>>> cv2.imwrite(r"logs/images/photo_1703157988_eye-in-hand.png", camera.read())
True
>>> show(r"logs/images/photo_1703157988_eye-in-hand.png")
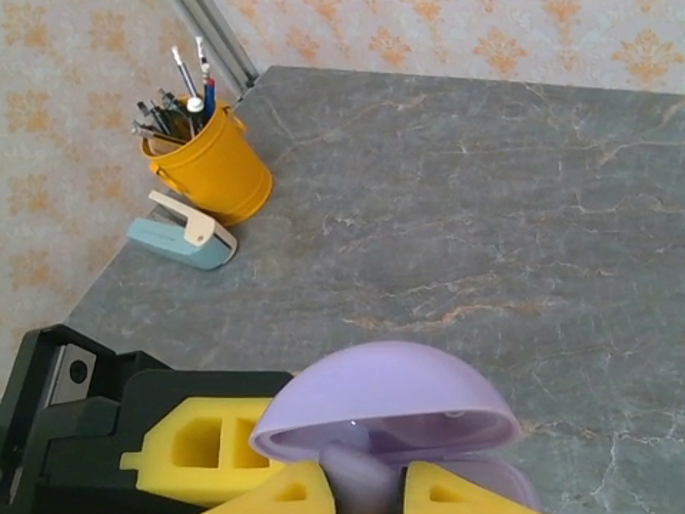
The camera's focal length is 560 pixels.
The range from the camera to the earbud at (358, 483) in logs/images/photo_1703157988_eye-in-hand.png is 8.5 centimetres.
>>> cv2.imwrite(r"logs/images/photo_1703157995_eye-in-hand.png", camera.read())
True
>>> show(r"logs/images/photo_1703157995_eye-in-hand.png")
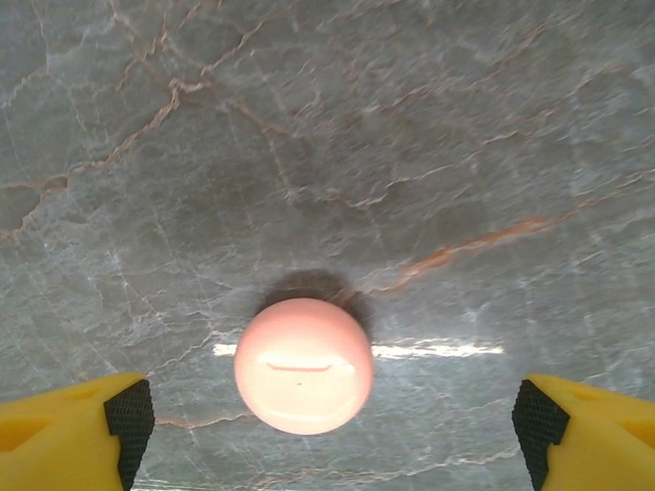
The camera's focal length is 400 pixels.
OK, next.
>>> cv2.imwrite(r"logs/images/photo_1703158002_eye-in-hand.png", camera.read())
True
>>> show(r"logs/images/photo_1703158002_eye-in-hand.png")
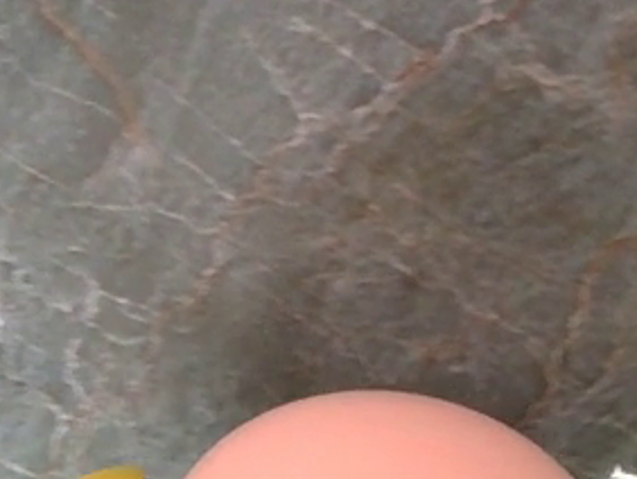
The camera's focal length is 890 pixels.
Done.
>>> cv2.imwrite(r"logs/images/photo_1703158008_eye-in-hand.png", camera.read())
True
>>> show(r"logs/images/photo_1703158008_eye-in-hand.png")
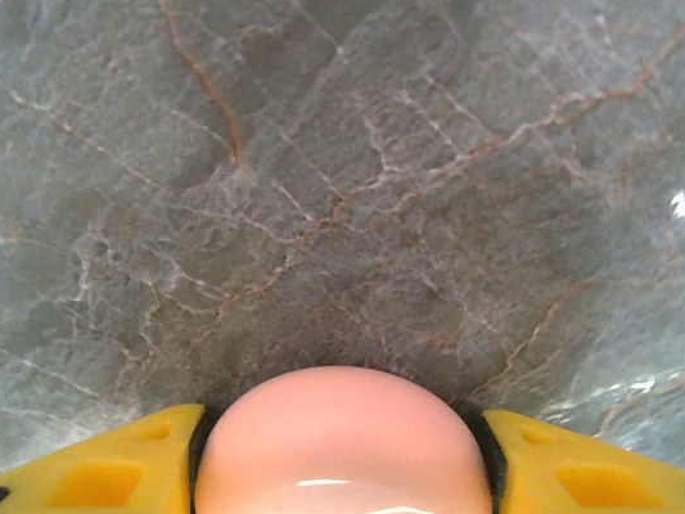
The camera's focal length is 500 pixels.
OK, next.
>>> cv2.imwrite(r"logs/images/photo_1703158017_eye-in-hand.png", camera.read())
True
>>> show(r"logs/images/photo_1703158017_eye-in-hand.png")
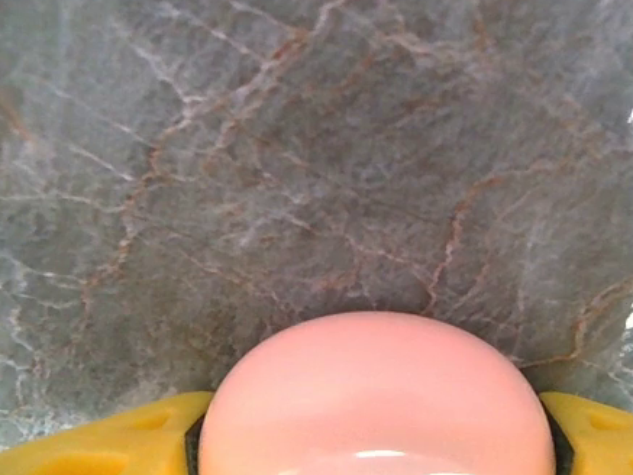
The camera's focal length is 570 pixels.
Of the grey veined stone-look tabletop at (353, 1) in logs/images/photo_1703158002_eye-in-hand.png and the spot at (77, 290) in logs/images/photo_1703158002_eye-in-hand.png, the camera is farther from the spot at (77, 290) in logs/images/photo_1703158002_eye-in-hand.png.
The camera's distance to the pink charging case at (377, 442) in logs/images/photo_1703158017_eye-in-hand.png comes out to 6.9 centimetres.
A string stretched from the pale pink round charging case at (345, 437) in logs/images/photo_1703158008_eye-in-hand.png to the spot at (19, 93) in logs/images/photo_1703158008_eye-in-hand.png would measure 6.6 centimetres.
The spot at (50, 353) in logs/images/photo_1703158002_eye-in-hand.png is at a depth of 12.0 centimetres.
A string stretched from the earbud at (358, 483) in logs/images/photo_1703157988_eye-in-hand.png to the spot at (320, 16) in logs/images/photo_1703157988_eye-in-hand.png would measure 68.5 centimetres.
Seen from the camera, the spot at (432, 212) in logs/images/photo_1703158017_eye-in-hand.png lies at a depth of 7.1 centimetres.
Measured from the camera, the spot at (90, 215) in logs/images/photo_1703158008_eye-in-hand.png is 7.6 centimetres away.
